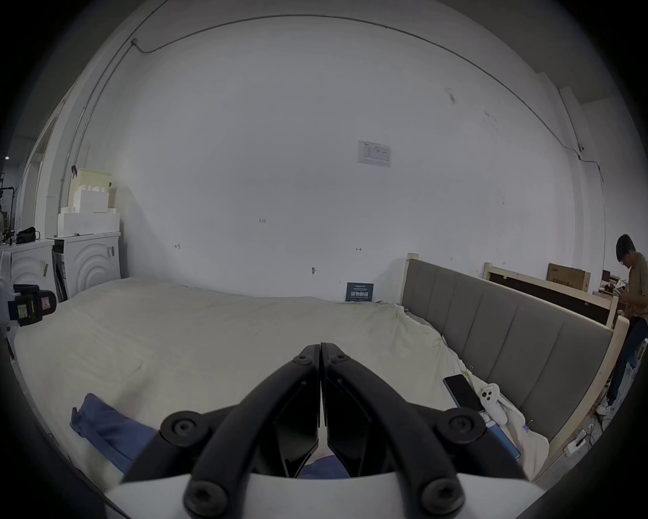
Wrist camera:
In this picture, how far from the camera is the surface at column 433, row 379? Approximately 46.3 centimeters.
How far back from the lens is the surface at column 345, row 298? Approximately 124.2 centimeters.
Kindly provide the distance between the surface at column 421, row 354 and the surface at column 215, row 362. Approximately 68.9 centimeters.
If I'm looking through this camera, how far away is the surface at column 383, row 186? Approximately 116.2 centimeters.
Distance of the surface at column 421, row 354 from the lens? Approximately 59.5 centimeters.
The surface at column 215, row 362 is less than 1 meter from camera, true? Yes.
